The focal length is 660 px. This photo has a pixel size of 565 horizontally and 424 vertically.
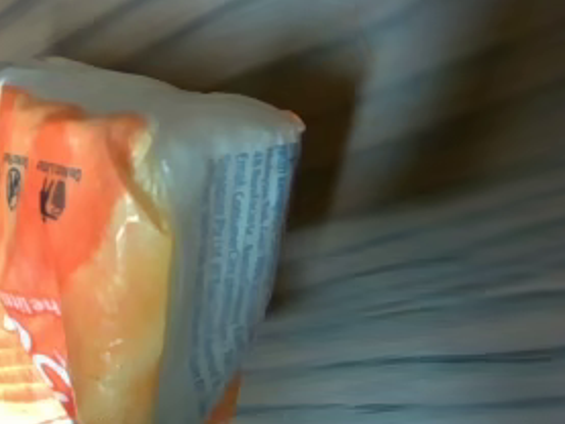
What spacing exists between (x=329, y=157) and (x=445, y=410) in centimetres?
5.0

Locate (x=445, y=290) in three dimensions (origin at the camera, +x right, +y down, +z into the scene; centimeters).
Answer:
(2.6, 1.3, 11.6)

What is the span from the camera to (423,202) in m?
0.111

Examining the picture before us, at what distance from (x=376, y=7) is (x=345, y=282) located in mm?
45

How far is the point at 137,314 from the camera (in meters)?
0.067

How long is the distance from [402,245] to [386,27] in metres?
0.035

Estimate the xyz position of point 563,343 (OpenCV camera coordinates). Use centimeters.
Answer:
(4.4, 2.1, 11.5)

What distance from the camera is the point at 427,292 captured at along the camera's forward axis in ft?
0.383

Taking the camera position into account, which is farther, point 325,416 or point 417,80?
point 325,416

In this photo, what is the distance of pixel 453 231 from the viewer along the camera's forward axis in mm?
112

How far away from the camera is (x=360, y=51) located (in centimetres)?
10.5

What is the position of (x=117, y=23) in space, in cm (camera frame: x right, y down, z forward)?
(-2.8, -3.2, 11.0)

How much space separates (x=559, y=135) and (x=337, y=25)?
0.036 meters

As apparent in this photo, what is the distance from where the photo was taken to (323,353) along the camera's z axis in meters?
0.124

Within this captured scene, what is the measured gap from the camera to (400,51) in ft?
0.342

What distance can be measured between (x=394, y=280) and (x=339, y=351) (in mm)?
18

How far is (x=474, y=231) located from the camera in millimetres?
112

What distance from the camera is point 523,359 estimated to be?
0.386 feet

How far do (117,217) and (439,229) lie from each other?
63mm
